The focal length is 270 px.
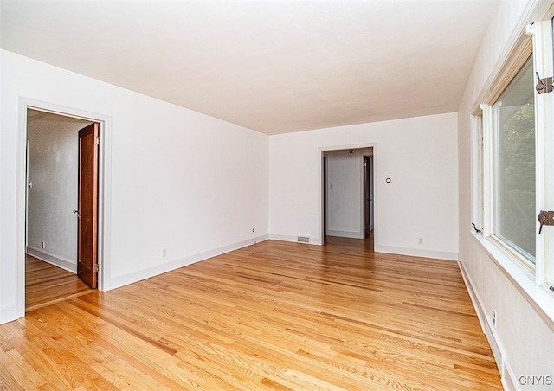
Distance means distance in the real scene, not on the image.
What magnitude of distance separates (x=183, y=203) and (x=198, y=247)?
33.3 inches

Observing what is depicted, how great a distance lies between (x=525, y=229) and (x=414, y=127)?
3699 millimetres

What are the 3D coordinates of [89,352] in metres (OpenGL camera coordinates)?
(-1.45, -1.21, -2.11)

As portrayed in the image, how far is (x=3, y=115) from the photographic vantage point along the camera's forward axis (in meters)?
2.58

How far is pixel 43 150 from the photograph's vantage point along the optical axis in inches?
184

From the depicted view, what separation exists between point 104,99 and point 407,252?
5.41 metres

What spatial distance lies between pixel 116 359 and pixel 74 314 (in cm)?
113

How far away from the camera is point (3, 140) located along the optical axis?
2584mm

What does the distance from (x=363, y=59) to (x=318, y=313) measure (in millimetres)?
2608

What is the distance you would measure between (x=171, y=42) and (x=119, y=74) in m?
1.12

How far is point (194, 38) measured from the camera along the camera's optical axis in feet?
7.79

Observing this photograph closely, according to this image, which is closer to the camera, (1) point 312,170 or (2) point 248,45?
(2) point 248,45

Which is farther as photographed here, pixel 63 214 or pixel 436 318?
pixel 63 214

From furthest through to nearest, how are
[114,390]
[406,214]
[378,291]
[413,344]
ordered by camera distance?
1. [406,214]
2. [378,291]
3. [413,344]
4. [114,390]

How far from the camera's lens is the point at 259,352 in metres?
2.11

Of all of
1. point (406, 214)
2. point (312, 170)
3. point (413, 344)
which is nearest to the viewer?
point (413, 344)

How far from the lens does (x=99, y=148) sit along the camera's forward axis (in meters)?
3.45

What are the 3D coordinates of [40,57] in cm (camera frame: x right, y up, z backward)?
(-238, 139, -275)

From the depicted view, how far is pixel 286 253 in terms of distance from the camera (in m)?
5.36

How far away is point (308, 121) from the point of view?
5.34 meters

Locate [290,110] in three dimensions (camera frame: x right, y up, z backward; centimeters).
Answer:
(22, 142, -457)

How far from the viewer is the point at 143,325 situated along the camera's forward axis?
2.53 meters
